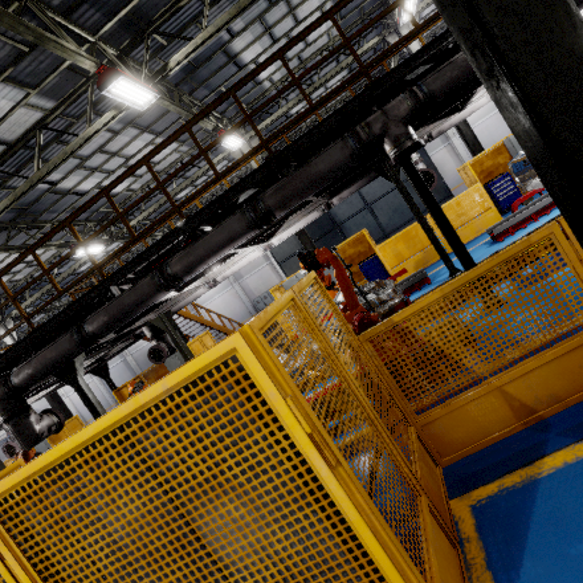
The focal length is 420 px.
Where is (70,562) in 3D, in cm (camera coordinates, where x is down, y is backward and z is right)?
(153, -250, -123)

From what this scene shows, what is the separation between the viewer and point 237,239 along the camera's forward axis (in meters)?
7.14

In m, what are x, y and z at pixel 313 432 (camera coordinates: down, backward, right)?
(0.67, -2.03, 0.11)

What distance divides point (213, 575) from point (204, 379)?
116cm

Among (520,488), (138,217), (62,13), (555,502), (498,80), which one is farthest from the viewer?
(138,217)

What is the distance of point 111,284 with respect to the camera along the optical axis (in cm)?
833

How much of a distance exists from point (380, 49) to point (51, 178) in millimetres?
15913

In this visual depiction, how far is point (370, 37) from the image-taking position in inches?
726

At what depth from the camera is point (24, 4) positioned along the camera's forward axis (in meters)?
7.62

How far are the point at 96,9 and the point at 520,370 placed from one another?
10478 millimetres

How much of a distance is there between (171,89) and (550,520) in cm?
1392

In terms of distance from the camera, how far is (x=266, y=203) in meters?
6.86

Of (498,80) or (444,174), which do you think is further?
(444,174)

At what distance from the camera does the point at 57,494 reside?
2.43 m

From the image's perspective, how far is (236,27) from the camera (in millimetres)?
12294

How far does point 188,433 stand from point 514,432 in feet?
9.94

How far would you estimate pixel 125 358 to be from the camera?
38.4m

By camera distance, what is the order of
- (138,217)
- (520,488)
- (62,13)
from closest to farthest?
1. (520,488)
2. (62,13)
3. (138,217)

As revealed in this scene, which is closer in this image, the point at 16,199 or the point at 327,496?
the point at 327,496

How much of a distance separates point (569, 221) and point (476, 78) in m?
4.55

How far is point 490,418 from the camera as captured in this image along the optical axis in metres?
3.83

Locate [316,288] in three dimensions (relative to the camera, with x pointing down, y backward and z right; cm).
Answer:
(-3, -375, 23)

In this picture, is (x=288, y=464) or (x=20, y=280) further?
(x=20, y=280)
